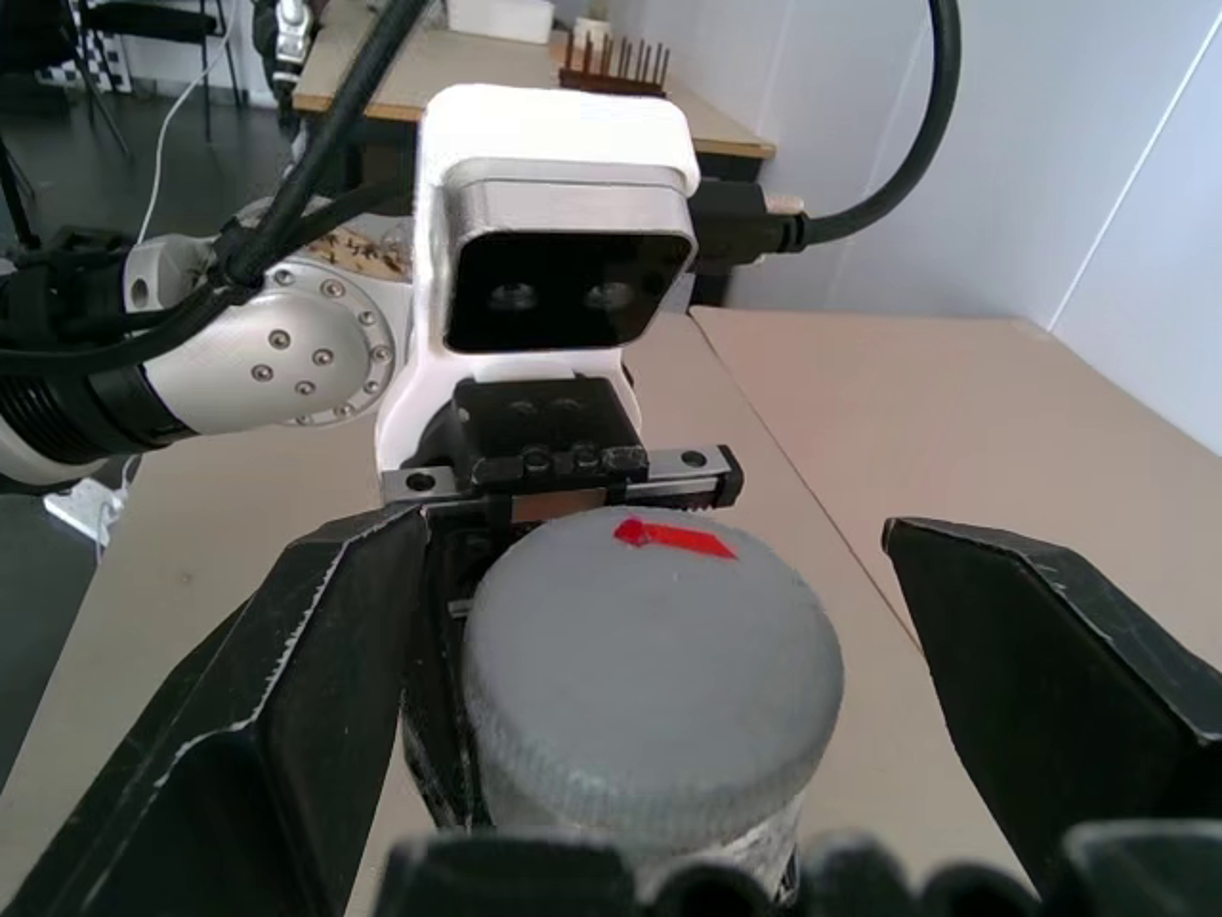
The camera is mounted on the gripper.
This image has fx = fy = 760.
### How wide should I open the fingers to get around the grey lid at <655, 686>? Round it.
2 inches

